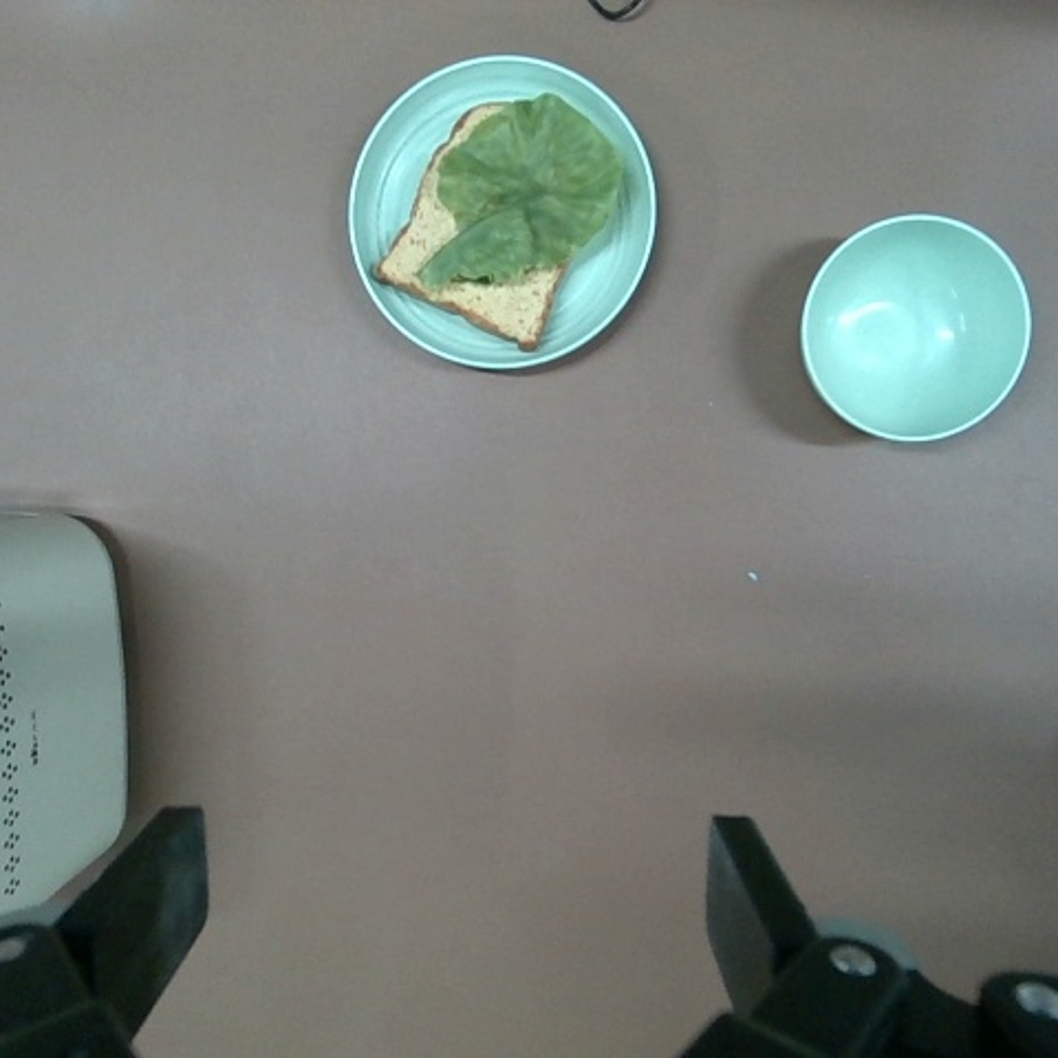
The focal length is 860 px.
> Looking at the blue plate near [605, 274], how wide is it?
roughly 0.199 meters
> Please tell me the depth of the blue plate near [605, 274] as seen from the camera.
roughly 0.557 meters
